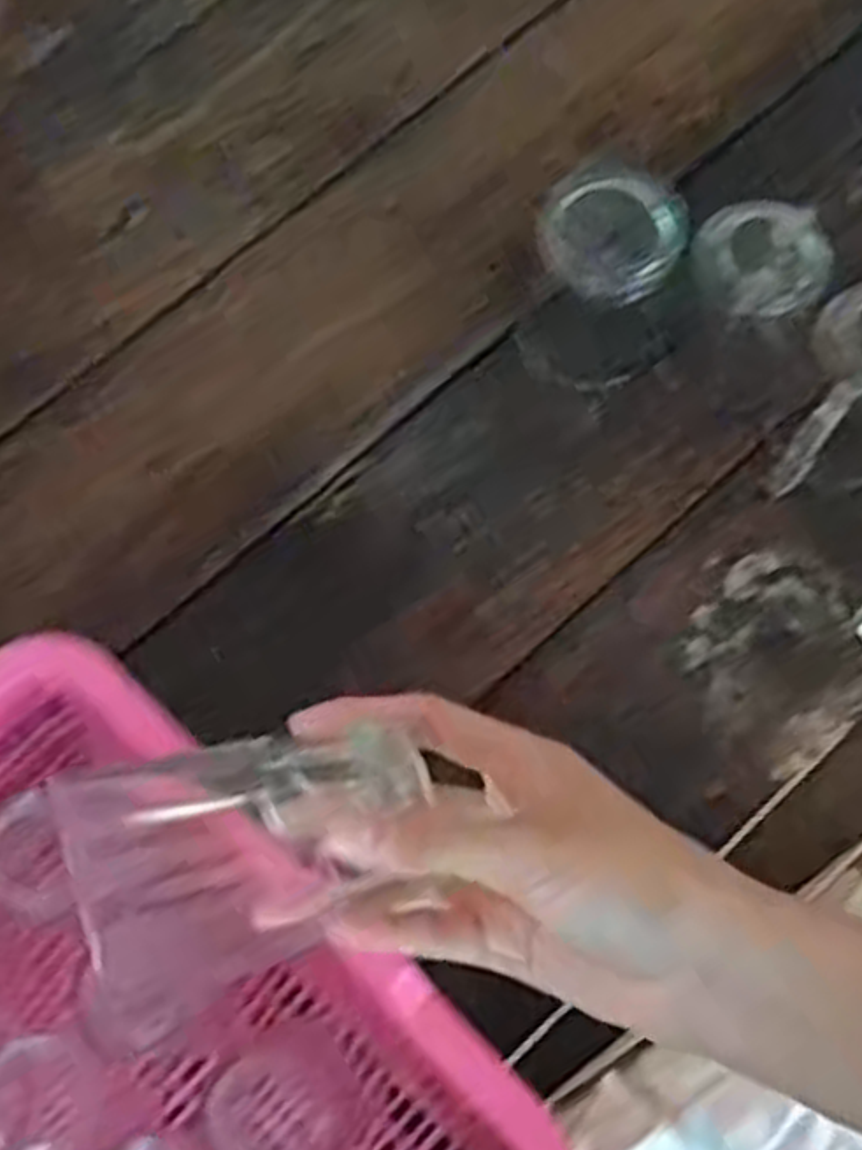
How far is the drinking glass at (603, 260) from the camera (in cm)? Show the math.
Edges: (622, 160), (582, 392)
Real size: about 11.6 cm
Size in the image = sqrt((622 - 582)^2 + (392 - 160)^2) = 235 px
Focal length: about 1280 px
Distance = focal length * real size / size in the image = 1280 * 11.6 / 235 = 63.2 cm
